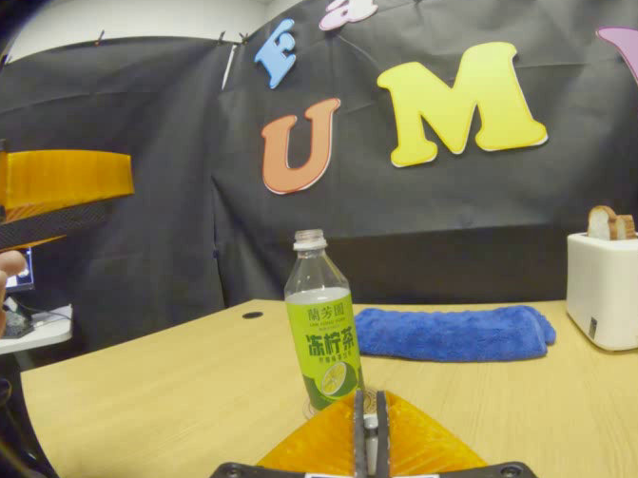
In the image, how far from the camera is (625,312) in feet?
0.69

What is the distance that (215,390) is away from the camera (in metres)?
0.37

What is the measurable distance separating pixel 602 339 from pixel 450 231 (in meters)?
0.40

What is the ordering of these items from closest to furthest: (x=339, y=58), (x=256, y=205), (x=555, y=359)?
(x=555, y=359) < (x=339, y=58) < (x=256, y=205)

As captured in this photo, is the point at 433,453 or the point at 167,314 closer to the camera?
the point at 433,453

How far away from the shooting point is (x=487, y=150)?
527 millimetres

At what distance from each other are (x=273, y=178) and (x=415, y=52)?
2.007ft

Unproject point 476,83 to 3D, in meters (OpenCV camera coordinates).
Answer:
(0.324, -0.402, 0.527)

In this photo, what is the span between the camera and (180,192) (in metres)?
1.16

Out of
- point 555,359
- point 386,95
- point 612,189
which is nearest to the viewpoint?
point 555,359

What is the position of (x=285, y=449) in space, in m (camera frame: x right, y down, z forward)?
(-0.016, 0.081, 0.082)

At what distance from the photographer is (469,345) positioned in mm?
371

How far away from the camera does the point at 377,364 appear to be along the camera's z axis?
40.0cm

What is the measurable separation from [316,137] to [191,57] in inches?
42.46

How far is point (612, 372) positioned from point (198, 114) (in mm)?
1619

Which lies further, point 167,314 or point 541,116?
point 167,314

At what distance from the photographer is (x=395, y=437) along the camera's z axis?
86 millimetres

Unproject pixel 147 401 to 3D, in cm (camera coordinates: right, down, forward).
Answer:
(-26.5, 25.5, 33.5)

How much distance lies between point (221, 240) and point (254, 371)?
0.83 meters

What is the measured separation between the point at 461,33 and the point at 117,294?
1.39 meters

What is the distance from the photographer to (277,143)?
98.2cm

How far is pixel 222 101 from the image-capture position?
128.8cm

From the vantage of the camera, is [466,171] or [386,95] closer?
[466,171]
